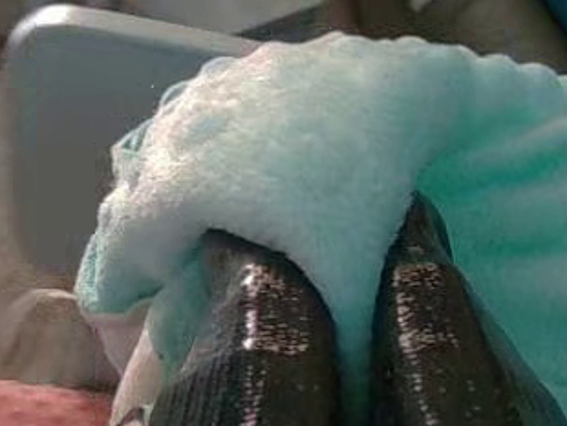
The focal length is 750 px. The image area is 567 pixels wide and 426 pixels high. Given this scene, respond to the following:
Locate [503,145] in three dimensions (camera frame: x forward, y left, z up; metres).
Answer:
(0.118, -0.035, 0.011)

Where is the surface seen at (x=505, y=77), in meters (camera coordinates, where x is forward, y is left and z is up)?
(0.122, -0.037, 0.022)

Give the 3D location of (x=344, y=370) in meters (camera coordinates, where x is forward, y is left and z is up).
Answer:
(0.070, -0.006, -0.015)

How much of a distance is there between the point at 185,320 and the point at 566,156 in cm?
7.0

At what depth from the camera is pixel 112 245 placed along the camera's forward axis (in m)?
0.097

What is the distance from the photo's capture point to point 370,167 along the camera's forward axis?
0.082 metres

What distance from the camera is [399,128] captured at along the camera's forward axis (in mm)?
91

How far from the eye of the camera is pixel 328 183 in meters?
0.078

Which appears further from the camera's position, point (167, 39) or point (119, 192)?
point (167, 39)

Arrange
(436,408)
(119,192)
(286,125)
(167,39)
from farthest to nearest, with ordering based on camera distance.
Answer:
(167,39) > (119,192) > (286,125) > (436,408)

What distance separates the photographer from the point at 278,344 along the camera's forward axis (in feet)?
0.210

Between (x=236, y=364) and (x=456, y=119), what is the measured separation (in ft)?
0.208

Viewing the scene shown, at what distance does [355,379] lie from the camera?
7.2cm

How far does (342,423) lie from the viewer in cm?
6.9

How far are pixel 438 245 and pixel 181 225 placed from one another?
0.028 metres

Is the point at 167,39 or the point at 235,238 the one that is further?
the point at 167,39

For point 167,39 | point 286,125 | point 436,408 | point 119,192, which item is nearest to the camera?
point 436,408

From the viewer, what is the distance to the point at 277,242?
0.074 meters

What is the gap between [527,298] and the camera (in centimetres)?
11.4

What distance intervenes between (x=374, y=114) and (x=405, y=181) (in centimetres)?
1.0

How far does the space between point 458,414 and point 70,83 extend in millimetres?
390

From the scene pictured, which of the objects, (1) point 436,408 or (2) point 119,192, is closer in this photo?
(1) point 436,408
